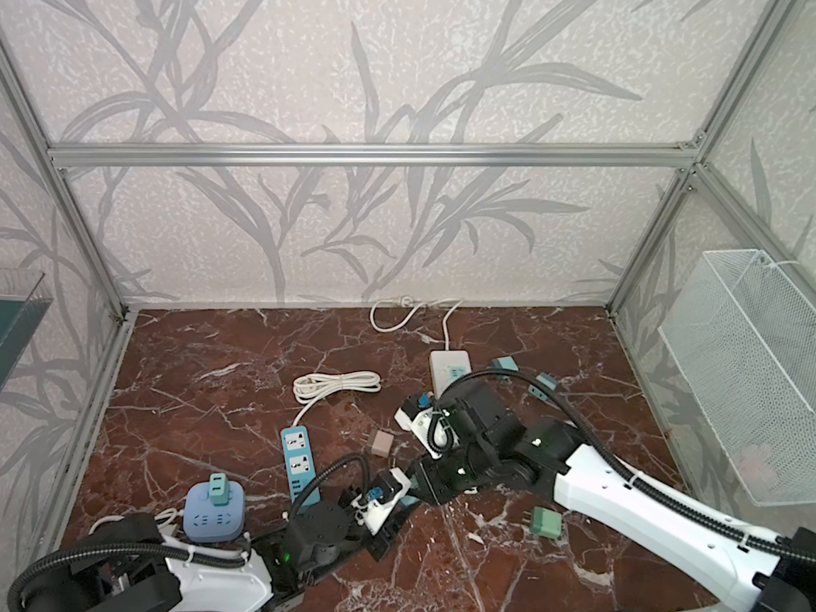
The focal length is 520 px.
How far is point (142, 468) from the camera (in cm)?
98.4
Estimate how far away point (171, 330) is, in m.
1.211
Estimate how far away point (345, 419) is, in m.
1.056
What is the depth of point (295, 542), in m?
0.619
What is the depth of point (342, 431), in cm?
103.4
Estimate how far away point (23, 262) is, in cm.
93.8
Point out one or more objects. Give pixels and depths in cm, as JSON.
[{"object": "white cable of long strip", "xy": [457, 302], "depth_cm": 125.6}]
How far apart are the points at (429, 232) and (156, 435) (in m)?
0.710
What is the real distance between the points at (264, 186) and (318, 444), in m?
0.526
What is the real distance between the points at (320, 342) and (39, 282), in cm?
58.7
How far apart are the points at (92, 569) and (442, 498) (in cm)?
41.2
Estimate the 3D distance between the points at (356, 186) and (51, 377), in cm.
71.2
